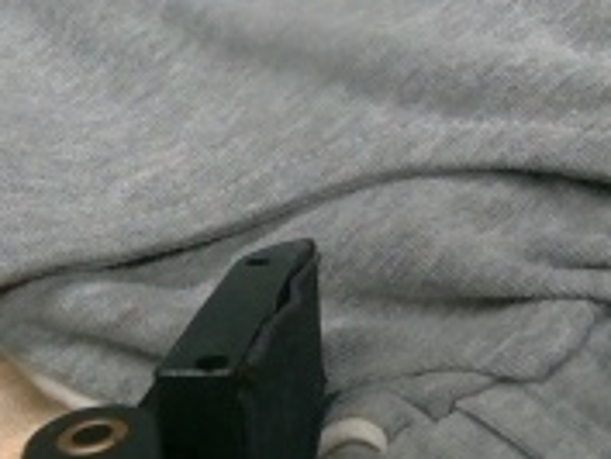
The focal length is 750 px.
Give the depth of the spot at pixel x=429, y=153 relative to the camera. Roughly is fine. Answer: Estimated at 11 cm.
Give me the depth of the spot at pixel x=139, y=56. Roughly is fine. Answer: Depth: 13 cm.
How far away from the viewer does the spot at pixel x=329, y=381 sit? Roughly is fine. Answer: About 10 cm.
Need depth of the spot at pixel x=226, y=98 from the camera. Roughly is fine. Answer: Its depth is about 13 cm.
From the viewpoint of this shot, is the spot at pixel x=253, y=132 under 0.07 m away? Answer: no
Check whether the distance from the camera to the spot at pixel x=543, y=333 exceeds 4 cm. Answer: yes
